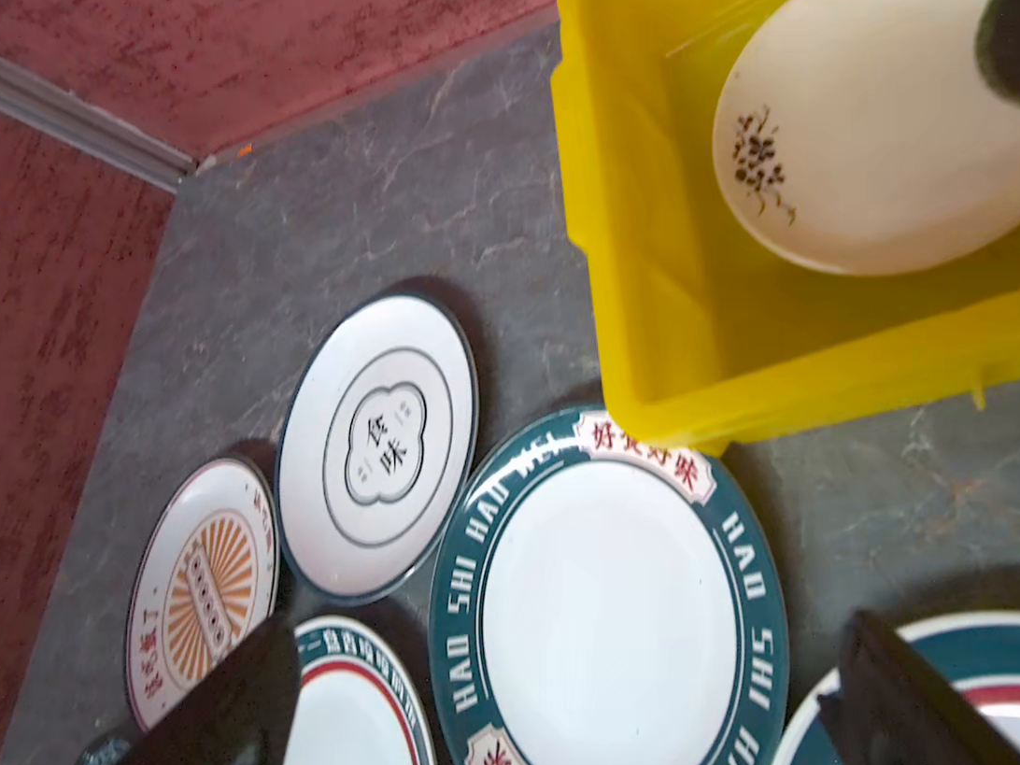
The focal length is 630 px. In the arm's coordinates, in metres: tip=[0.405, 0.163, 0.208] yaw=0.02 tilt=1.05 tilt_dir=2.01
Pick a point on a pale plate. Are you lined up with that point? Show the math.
Pale plate: pixel (609, 614)
Going straight down, the gripper lands at: (840, 633)
Error right in the image ≈ -0.099 m
Error up in the image ≈ 0.007 m
Image right, in the arm's axes = (cos(yaw), sin(yaw)) = (cos(0.02), sin(0.02)) = (1.000, 0.020)
Image up, in the arm's axes = (-sin(yaw), cos(yaw)) = (-0.020, 1.000)
Move = error right × image right + error up × image up = -0.099 × (1.000, 0.020) + 0.007 × (-0.020, 1.000) = (-0.099, 0.005) m
Target = tip + move = (0.405, 0.163) + (-0.099, 0.005) = (0.306, 0.168) m
Distance to move = √((-0.099)² + 0.005²) = 0.099 m
Lined up (within 0.02 m)? 0.099 ≥ 0.02, so no
